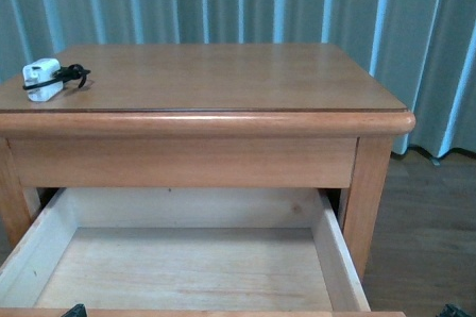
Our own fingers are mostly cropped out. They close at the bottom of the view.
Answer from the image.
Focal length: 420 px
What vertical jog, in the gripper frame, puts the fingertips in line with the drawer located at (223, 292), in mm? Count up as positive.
-248
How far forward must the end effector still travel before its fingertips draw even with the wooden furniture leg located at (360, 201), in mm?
352
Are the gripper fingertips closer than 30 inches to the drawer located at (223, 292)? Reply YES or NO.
YES
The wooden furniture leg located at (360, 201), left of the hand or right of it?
right
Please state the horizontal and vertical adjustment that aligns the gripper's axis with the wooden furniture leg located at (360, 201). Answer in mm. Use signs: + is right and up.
[150, -153]
